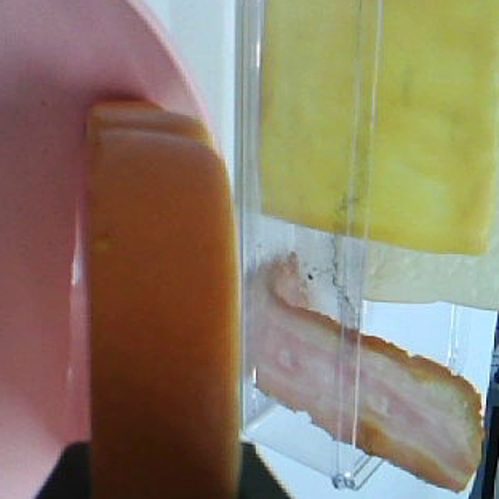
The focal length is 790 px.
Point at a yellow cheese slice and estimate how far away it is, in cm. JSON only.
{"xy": [421, 183], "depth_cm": 24.3}
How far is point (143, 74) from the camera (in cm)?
18.7
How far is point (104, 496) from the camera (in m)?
0.09
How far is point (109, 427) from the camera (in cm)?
9.1
